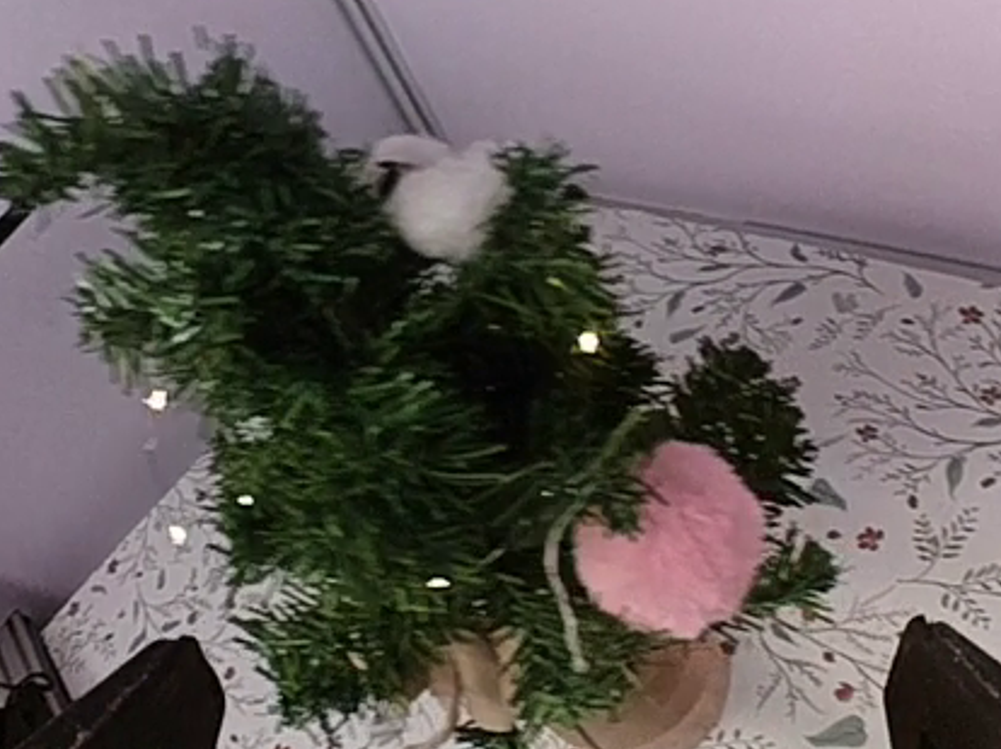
Any idea how wide the white pom at pixel (446,201) is (m)?
Answer: Approximately 0.034 m.
Give the depth of the tree at pixel (419,416) relative to the camera. Measure in m.
Answer: Depth: 0.209 m.
In three-dimensional space, how far apart are the pink fluffy ball at pixel (683,576) and the white pom at pixel (446,201) (m)?
Answer: 0.129 m or so.
